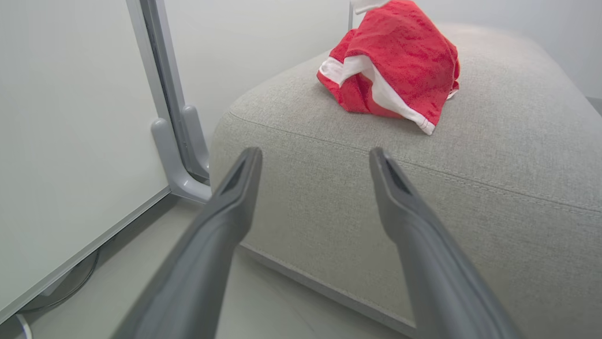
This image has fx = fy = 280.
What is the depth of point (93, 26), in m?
0.45
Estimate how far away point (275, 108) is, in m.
0.40
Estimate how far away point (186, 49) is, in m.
0.62
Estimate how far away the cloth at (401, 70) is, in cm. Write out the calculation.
Actual span ≈ 12.5 cm
Endpoints: (361, 112), (439, 32)
Span in the image = √((439 - 361)² + (112 - 32)²) = 112 px
Distance from the camera = focal length × actual span / span in the image = 280 × 12.5 / 112 = 31.2 cm
